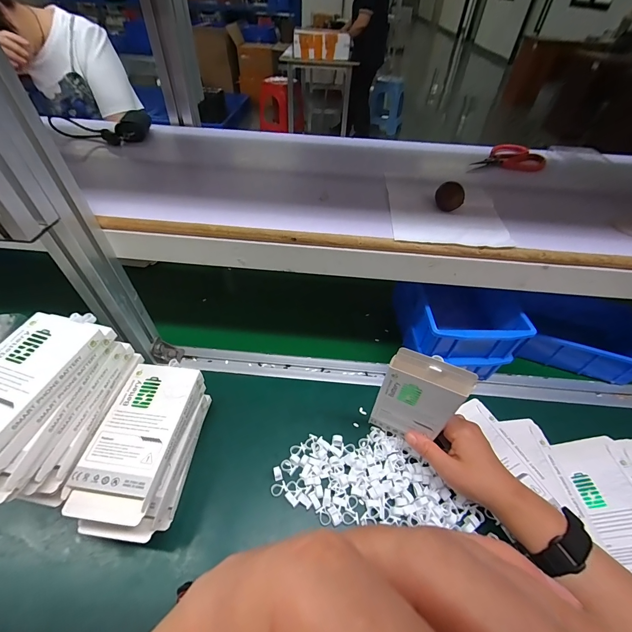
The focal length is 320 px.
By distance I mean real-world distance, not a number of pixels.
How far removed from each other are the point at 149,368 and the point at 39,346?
0.347ft

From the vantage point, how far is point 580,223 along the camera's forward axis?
1.683 ft

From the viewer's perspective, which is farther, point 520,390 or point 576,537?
point 520,390

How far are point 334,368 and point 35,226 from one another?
38.9 cm

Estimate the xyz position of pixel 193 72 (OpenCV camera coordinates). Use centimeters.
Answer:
(-20.8, -41.4, 53.9)

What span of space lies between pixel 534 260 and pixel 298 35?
240.2 cm

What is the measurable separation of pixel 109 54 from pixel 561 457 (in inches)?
52.53

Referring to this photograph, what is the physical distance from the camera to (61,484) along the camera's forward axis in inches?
11.35

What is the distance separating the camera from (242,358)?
0.51m

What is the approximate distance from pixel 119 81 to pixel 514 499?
1.28 meters

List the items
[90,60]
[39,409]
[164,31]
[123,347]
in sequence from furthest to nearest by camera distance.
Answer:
[90,60], [164,31], [123,347], [39,409]

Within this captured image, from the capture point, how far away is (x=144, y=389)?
0.35 meters

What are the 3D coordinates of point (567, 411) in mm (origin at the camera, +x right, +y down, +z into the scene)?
(379, 144, 477)

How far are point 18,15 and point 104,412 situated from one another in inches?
41.04

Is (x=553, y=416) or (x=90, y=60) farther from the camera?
(x=90, y=60)

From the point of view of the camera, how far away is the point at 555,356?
51.9 centimetres

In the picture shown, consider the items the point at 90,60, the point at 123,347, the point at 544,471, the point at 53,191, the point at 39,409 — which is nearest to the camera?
the point at 39,409

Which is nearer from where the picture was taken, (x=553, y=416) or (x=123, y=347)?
(x=123, y=347)

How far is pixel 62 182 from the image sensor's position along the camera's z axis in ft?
0.98

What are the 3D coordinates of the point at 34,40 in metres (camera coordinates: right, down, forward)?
(-0.705, -0.690, 0.792)

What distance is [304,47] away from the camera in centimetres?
202.1

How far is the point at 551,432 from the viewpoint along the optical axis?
49.1 cm

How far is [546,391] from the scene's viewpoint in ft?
1.61
